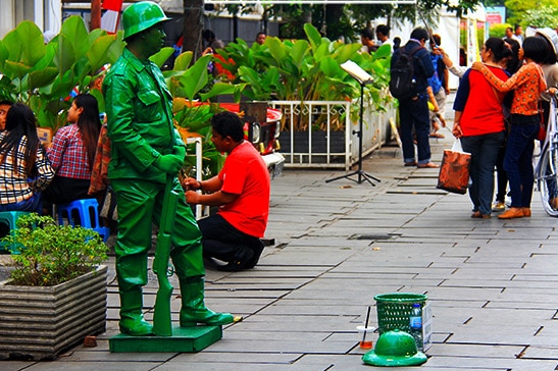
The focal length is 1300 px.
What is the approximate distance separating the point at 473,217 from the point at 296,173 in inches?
178

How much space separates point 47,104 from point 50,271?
4.13 meters

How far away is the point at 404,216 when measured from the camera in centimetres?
1292

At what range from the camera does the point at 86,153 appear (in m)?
10.2

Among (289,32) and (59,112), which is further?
(289,32)

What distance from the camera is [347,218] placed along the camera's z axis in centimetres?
1284

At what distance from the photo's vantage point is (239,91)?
12.3 meters

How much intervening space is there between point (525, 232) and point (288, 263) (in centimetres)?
262

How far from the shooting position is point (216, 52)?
18.1 metres

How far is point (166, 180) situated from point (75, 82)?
4064 millimetres

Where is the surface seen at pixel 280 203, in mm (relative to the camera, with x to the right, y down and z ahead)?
(11, 192, 14025)

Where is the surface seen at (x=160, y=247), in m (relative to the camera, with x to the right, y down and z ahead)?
(-0.65, 0.34, 7.14)

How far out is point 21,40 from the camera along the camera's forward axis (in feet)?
35.4

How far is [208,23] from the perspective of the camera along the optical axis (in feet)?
107

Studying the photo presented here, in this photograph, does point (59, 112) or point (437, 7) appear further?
point (437, 7)

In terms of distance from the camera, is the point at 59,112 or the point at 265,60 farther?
the point at 265,60

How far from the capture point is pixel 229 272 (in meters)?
9.77

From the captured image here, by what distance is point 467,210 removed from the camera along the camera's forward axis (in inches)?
525

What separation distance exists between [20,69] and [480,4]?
20287 millimetres

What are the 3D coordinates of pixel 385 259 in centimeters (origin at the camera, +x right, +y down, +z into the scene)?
(84, 58, 1026)

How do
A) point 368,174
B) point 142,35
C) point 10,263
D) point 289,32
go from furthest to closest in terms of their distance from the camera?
1. point 289,32
2. point 368,174
3. point 10,263
4. point 142,35

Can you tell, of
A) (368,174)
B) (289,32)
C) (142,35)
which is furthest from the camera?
(289,32)

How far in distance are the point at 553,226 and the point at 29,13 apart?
32.0 feet
